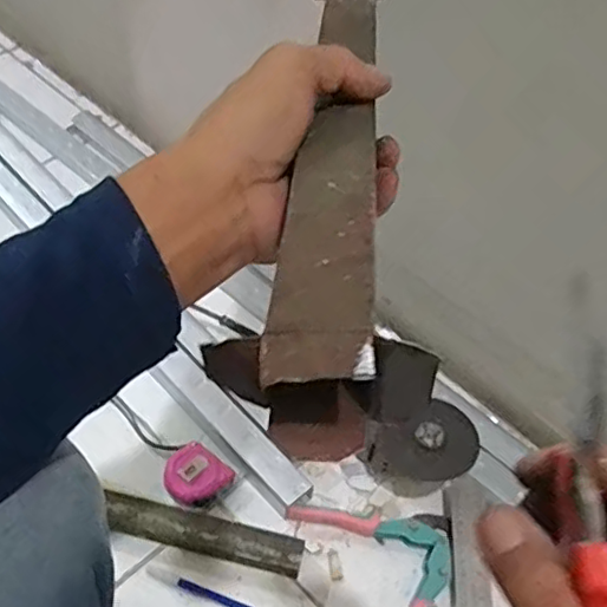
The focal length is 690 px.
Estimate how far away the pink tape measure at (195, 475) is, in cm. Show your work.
Edge pixels: (169, 457), (220, 499)
Actual size ~ 7.3 cm
Size in pixels = sqrt((220 - 169)**2 + (499 - 457)**2) = 66 px
Depth = focal length * actual size / size in pixels = 690 * 7.3 / 66 = 76.3 cm
